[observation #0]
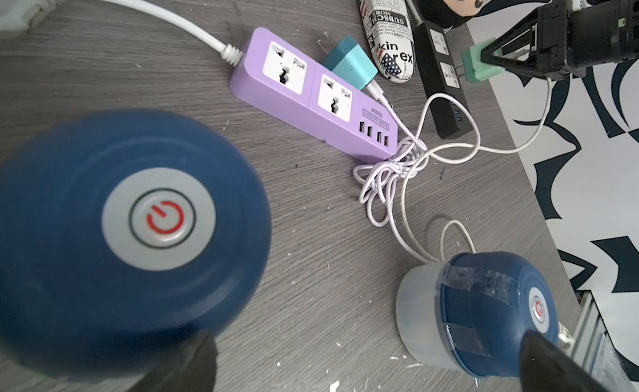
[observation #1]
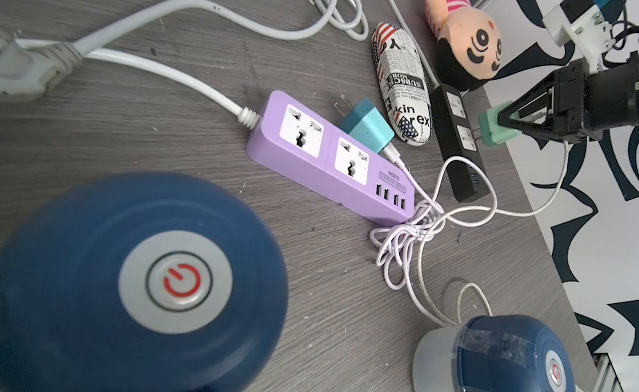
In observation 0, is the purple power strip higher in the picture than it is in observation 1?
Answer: yes
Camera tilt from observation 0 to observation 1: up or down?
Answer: up
